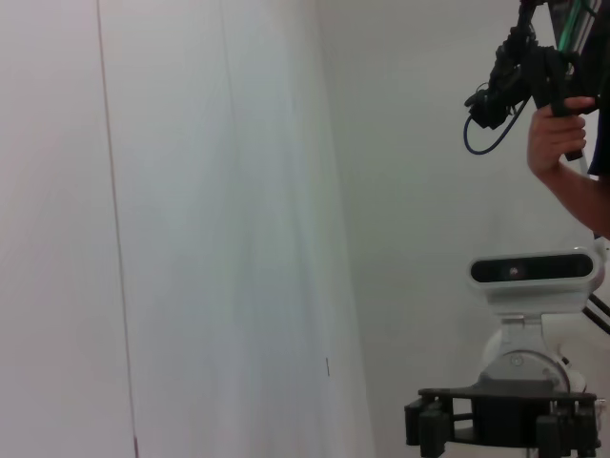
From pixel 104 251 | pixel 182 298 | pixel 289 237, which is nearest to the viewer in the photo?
pixel 104 251

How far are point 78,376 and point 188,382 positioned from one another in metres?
0.198

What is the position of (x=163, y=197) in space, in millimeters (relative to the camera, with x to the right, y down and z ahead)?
(-172, -43, 742)

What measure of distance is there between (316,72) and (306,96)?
148 millimetres

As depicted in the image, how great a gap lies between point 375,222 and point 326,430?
587 mm

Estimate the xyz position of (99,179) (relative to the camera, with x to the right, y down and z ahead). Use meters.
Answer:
(-0.214, -0.056, 0.630)

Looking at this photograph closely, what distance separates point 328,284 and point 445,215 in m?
0.386

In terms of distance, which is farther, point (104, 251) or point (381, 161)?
point (381, 161)

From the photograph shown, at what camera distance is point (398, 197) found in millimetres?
1547

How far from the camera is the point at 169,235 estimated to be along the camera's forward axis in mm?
740

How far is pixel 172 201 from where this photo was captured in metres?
0.758

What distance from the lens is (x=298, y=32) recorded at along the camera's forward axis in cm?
144.0

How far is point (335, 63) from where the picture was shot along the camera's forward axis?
1.625 m

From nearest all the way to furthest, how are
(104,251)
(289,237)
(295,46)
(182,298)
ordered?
(104,251)
(182,298)
(289,237)
(295,46)

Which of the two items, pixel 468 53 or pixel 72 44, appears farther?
pixel 468 53

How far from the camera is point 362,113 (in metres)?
1.592

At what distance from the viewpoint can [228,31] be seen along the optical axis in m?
1.027

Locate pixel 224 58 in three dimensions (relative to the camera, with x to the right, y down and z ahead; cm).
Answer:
(-12.6, -29.4, 98.9)

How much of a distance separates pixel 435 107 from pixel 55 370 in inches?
48.90

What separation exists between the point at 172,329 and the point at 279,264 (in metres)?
0.380

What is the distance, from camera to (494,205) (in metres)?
1.476

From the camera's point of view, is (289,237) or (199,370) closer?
(199,370)

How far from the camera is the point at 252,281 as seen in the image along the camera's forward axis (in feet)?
3.124
